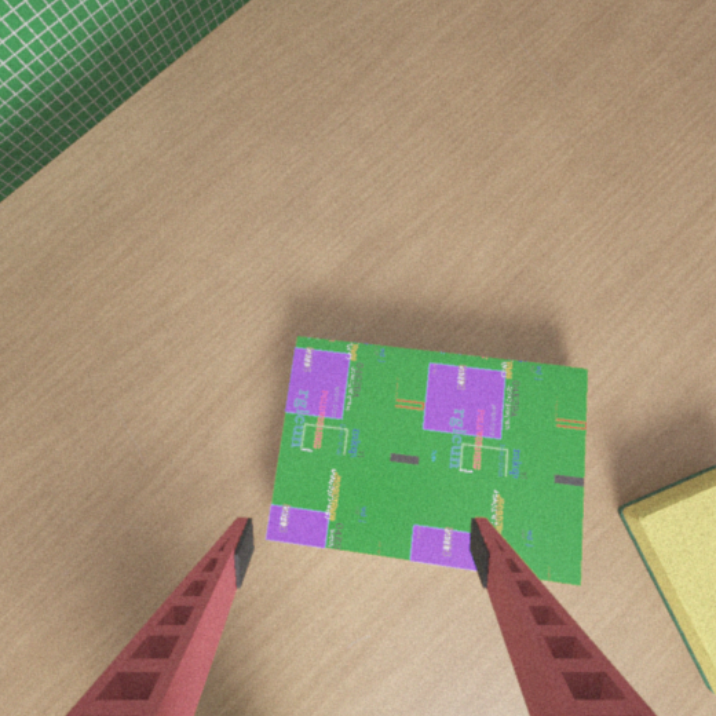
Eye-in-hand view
| camera depth of the spot at (578, 310) | 0.285 m |
| measured distance the spot at (161, 285) to the book at (431, 456) | 0.218 m |
| nearer to lens (the spot at (658, 288) / the sponge at (701, 569)) | the sponge at (701, 569) |
